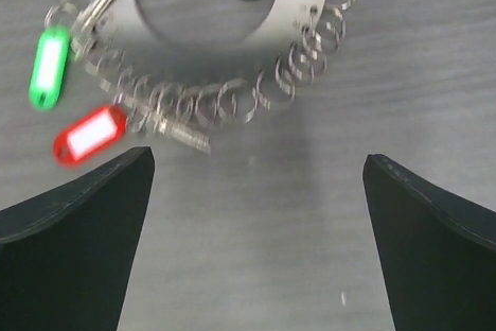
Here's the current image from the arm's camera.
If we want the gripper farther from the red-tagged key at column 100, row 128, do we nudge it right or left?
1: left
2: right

2

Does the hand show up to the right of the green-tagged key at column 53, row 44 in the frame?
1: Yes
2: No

1

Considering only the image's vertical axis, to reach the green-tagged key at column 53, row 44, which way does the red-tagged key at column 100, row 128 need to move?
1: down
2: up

2

